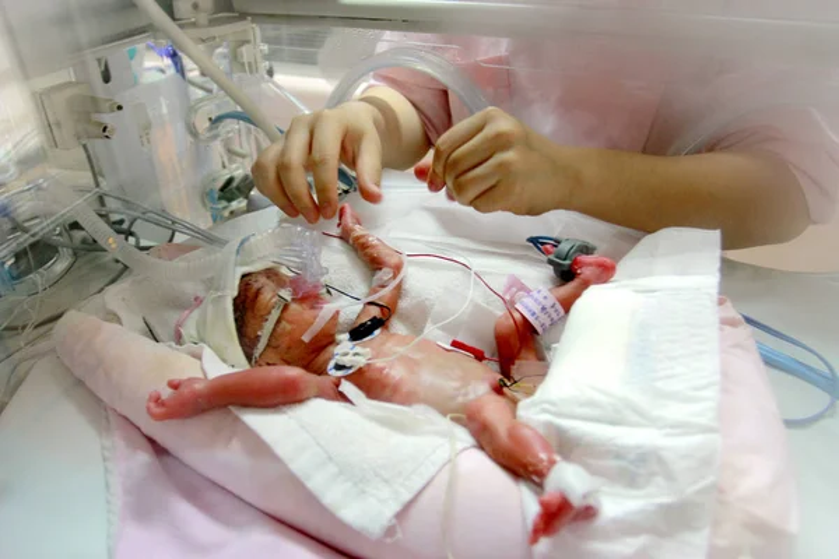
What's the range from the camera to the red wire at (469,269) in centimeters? 53.6 centimetres.
